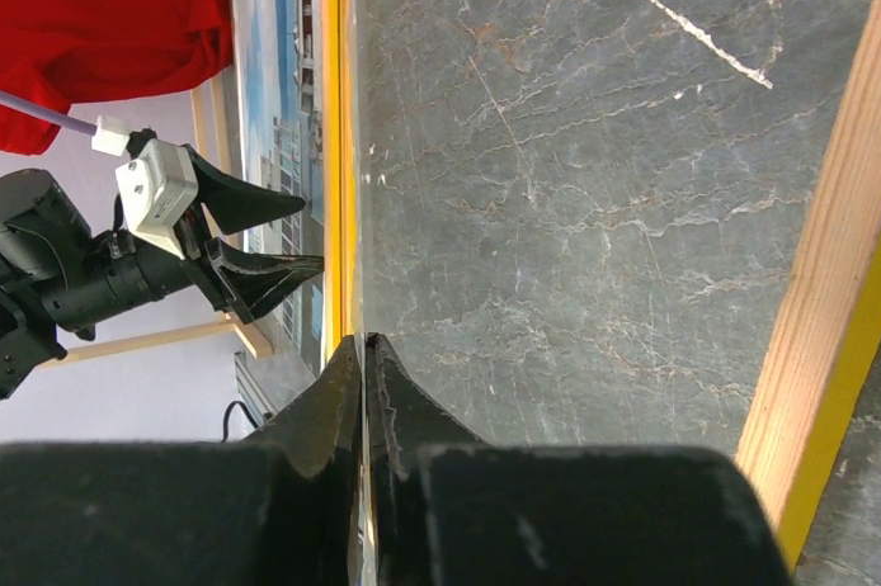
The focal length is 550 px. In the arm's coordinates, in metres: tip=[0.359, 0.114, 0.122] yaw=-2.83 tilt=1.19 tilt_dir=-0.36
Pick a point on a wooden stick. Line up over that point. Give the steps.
Wooden stick: pixel (849, 268)
Spot straight below the gripper: (644, 291)
Gap right in the picture ≈ 0.065 m
Gap up in the picture ≈ 0.025 m
Picture right, in the arm's axes = (cos(yaw), sin(yaw)) = (cos(-2.83), sin(-2.83)) = (-0.952, -0.307)
Picture up, in the arm's axes = (-sin(yaw), cos(yaw)) = (0.307, -0.952)
Move = gap right · picture right + gap up · picture up = 0.065 · (-0.952, -0.307) + 0.025 · (0.307, -0.952) = (-0.054, -0.044) m
Target = tip + move = (0.359, 0.114) + (-0.054, -0.044) = (0.305, 0.070) m
Distance to move = √((-0.054)² + (-0.044)²) = 0.070 m
Lined up before moving (within 0.02 m)? 0.070 ≥ 0.02, so no
